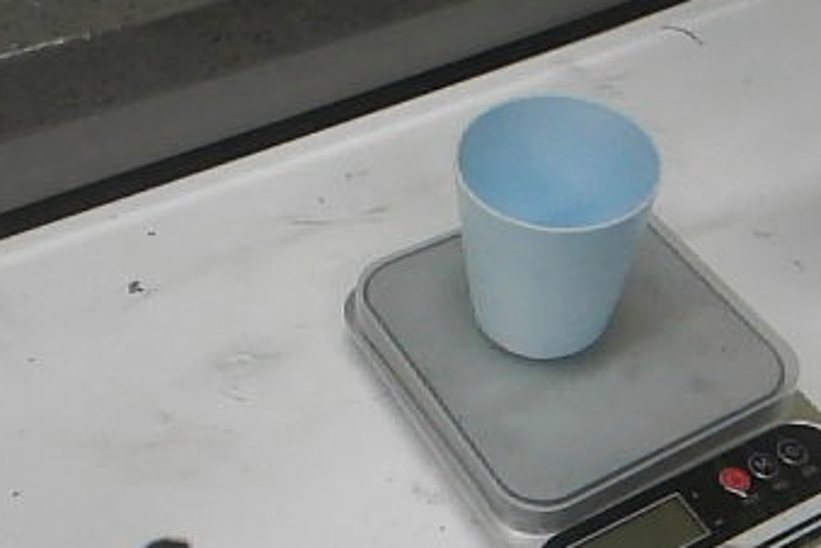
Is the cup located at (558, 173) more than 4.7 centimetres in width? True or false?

true

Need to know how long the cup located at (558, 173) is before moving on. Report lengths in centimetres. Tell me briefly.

At full length, the cup located at (558, 173) measures close to 9.8 centimetres.

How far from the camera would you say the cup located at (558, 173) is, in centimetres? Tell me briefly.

The cup located at (558, 173) is at a depth of 46.1 centimetres.

